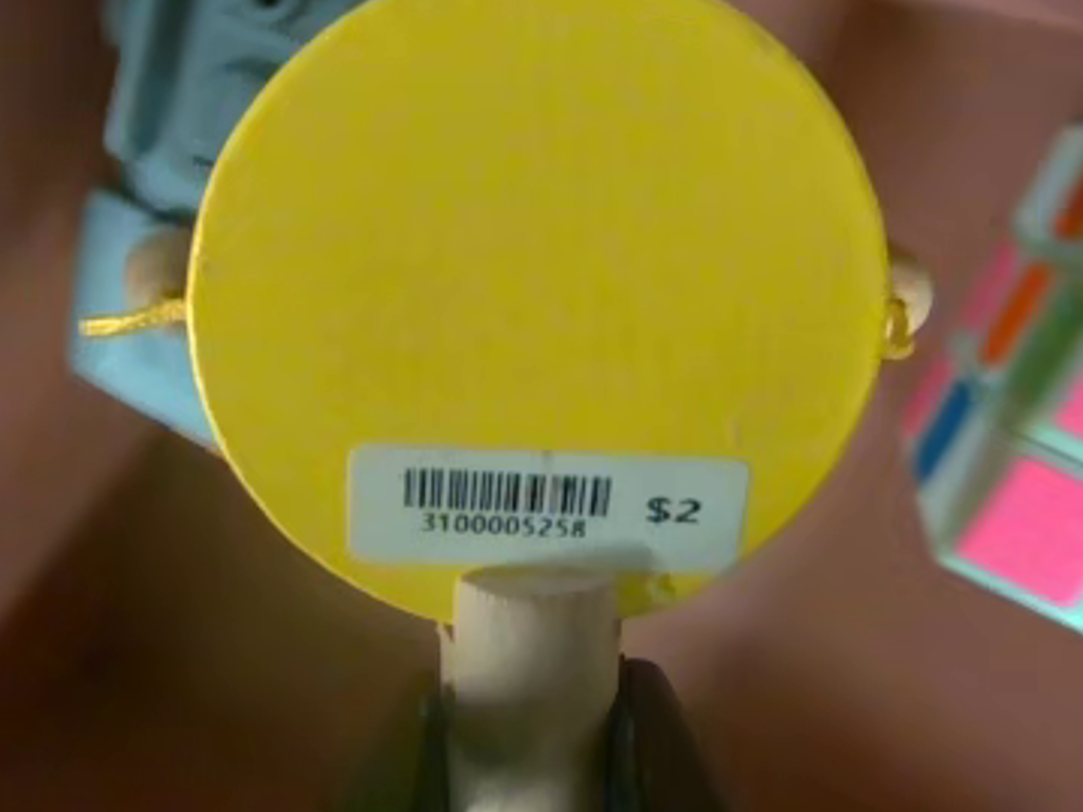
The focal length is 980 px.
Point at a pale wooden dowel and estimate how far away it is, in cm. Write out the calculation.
Position in the image: (529, 653)
Opposite edges: (450, 738), (604, 738)
Apparent size = 604 − 450 = 154 px
Actual size ≈ 1.2 cm
Depth = focal length × actual size / apparent size = 980 × 1.2 / 154 = 7.6 cm
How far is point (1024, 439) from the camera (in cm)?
11.3
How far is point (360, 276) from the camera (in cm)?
7.1
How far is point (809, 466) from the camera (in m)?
0.073
